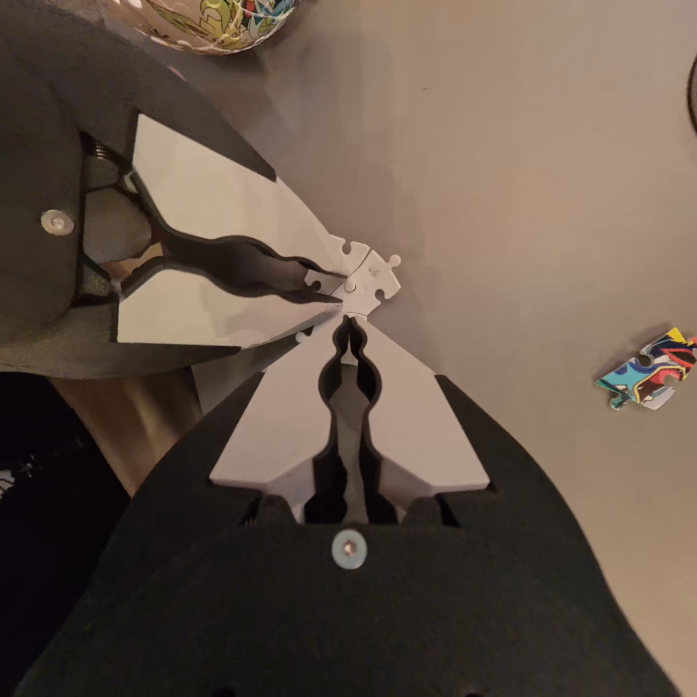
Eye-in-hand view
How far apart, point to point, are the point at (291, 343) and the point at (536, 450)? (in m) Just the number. 0.135
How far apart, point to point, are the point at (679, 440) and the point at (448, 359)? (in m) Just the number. 0.107
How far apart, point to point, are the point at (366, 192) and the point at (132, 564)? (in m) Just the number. 0.167
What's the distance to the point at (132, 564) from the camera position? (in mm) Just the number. 51
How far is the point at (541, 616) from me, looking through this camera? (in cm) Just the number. 4.3
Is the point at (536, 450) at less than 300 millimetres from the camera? Yes
